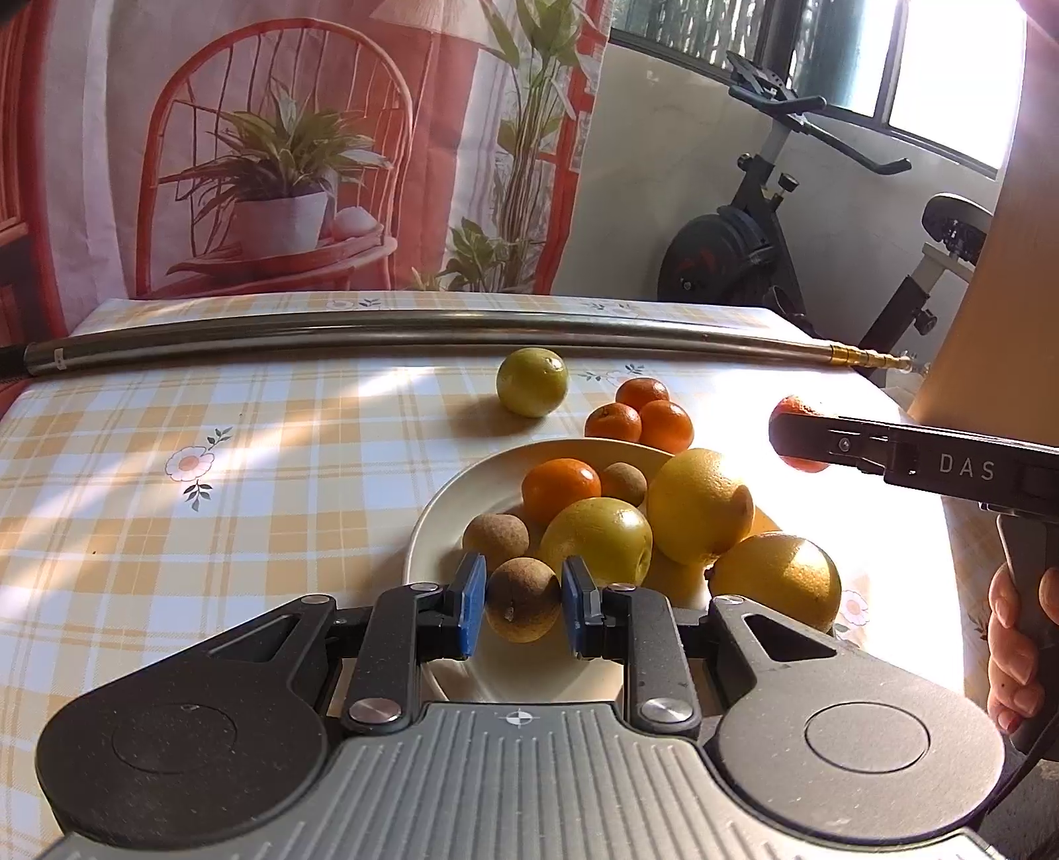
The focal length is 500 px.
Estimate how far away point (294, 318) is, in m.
0.335
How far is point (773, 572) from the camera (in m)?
0.180
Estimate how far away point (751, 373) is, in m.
0.460
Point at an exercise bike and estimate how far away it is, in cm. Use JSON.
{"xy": [748, 231], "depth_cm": 112.4}
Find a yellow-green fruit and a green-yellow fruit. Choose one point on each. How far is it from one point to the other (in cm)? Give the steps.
Yellow-green fruit: pixel (596, 539), depth ~ 18.7 cm
Green-yellow fruit: pixel (533, 383), depth ~ 30.8 cm
Offset in the image plane ~ 7.8 cm
Depth offset = 30.8 - 18.7 = 12.1 cm
Straight-line distance = sqrt(offset in the image plane**2 + depth offset**2) = sqrt(7.8**2 + 12.1**2) = 14.4 cm
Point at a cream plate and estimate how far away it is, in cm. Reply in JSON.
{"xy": [430, 522], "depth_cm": 20.6}
